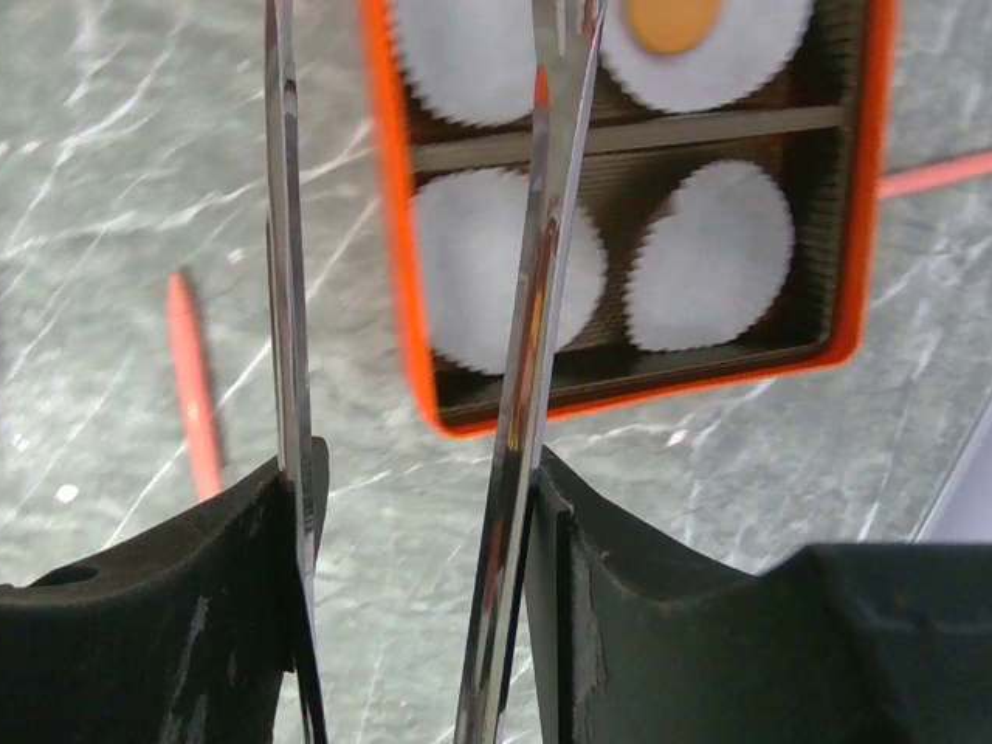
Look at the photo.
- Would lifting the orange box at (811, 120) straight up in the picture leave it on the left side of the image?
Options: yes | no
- no
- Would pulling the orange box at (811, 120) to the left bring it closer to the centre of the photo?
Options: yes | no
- yes
